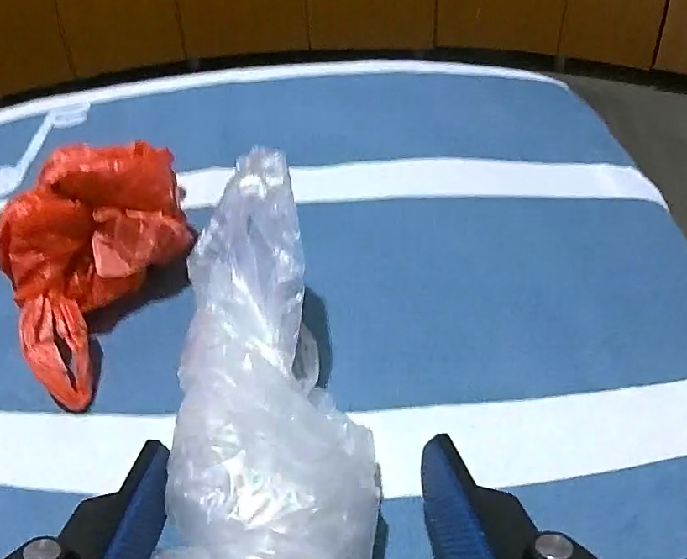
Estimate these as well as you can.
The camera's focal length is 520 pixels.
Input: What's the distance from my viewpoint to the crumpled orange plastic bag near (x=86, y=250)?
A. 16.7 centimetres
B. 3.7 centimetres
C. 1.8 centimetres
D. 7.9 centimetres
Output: A. 16.7 centimetres
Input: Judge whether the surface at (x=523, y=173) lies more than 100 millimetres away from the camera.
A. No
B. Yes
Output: B. Yes
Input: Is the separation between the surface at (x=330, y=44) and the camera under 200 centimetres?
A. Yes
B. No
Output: A. Yes
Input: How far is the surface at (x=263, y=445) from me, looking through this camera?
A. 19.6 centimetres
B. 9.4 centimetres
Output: B. 9.4 centimetres
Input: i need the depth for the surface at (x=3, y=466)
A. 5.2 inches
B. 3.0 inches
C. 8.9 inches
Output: A. 5.2 inches
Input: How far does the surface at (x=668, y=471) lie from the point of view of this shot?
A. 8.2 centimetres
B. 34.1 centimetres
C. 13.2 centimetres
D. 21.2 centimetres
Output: C. 13.2 centimetres
